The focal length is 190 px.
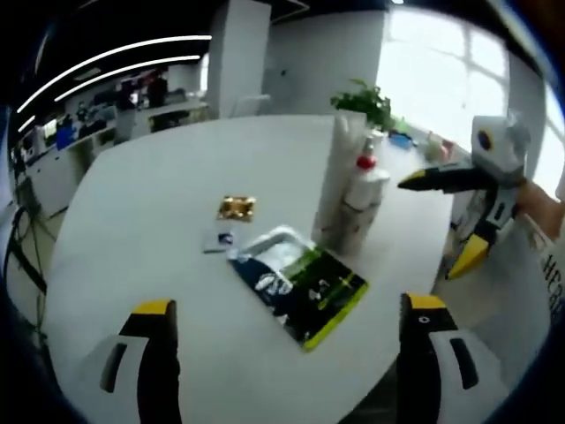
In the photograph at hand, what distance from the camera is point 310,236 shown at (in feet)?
0.942

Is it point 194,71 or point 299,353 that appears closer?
point 299,353

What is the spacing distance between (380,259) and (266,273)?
0.571 ft

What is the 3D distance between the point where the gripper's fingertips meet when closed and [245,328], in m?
0.091

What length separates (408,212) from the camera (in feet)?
1.240

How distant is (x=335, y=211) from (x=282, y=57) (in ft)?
11.738

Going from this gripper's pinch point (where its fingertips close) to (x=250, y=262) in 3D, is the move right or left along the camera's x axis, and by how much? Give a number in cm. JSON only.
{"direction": "left", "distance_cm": 4.4}

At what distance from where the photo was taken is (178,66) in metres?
2.486

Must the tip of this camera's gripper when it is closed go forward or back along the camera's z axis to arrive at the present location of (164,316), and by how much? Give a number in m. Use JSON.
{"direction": "back", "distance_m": 0.053}

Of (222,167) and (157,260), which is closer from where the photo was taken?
(157,260)

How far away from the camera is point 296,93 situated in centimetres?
272.5

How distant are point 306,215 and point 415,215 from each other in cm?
27.1

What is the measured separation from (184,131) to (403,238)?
0.984m

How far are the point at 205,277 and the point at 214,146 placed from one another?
51.4 centimetres

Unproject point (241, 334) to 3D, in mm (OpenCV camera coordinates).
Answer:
(-46, 126, 158)

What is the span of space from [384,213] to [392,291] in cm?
19.6

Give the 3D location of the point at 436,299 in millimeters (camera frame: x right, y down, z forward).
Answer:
(87, 52, 74)

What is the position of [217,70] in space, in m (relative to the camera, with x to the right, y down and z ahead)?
(-1.011, -2.061, 2.033)

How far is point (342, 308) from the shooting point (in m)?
0.191

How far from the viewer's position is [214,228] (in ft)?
0.914

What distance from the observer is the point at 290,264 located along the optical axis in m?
0.237

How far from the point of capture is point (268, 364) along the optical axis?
0.443ft

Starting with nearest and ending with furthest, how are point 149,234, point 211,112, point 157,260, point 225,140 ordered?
point 157,260 < point 149,234 < point 225,140 < point 211,112

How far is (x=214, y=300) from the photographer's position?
0.604 ft

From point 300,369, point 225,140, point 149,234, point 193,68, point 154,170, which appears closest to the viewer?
point 300,369

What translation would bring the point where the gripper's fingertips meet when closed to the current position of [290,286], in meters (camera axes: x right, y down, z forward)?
(0.006, 0.039, 0.086)

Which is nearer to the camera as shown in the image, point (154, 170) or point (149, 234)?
point (149, 234)
